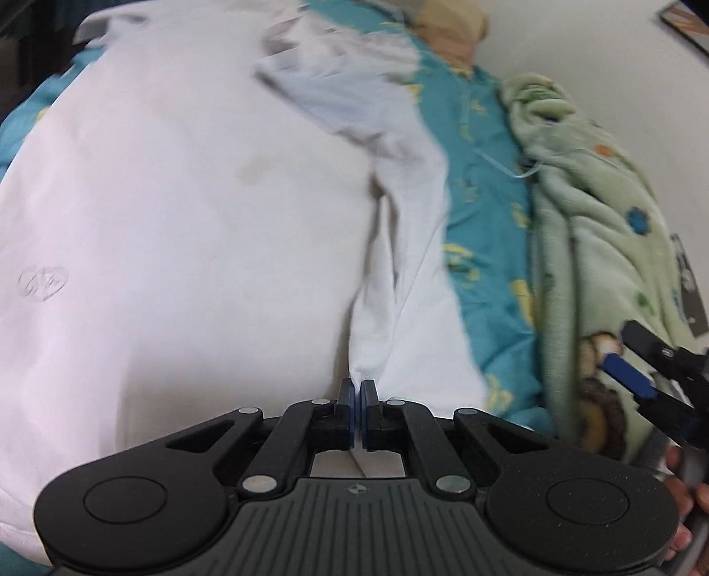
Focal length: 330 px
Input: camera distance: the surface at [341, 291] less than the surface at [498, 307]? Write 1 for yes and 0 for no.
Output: 1
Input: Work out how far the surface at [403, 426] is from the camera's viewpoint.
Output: approximately 99 millimeters
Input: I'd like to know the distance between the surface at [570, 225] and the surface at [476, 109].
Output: approximately 387 millimeters
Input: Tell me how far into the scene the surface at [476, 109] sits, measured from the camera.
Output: approximately 614 millimeters
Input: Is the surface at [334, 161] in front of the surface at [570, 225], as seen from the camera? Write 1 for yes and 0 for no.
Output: 1
